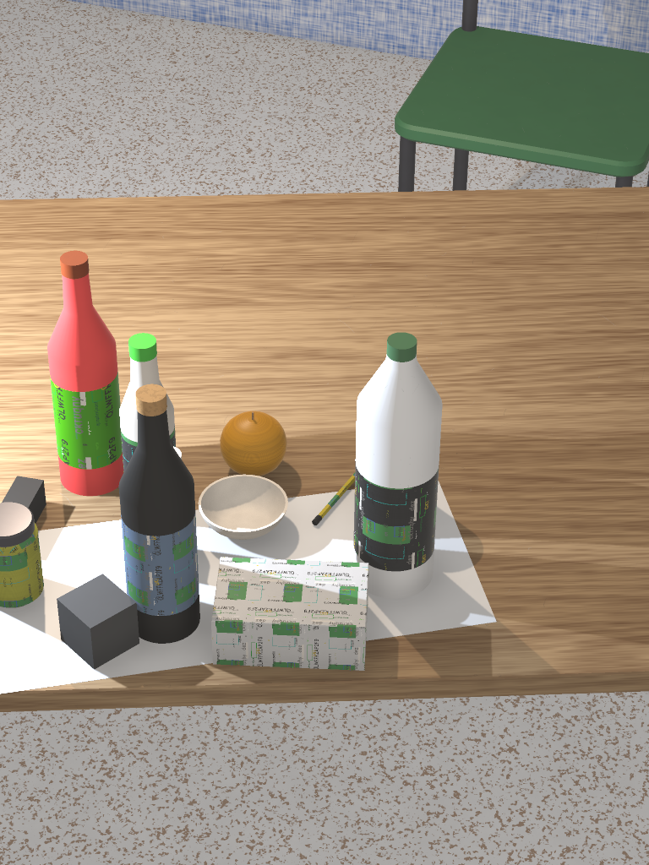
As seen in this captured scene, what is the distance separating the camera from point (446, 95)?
3.325m

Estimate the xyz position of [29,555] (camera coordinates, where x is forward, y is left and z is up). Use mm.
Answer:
(2003, 311, -130)

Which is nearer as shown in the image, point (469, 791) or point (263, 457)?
point (263, 457)

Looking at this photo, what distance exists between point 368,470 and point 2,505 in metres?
0.394

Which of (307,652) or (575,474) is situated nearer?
(307,652)

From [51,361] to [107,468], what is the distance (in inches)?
6.05

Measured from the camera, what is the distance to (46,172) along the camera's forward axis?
401.4 cm

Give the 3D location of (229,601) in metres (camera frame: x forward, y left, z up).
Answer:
(1.960, 0.098, -0.174)

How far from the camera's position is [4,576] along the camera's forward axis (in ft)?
6.577

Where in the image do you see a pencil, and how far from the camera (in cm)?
[333, 501], 217.5 cm

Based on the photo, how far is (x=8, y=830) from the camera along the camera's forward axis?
2602 millimetres

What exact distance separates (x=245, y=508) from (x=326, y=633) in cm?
27.5

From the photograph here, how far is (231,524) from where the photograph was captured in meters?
2.147

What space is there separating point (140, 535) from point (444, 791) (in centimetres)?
92.3

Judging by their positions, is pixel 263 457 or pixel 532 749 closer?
pixel 263 457

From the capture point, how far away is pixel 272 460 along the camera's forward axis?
7.177ft

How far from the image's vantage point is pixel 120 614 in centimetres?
195.4

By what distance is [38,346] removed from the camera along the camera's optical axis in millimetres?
2426
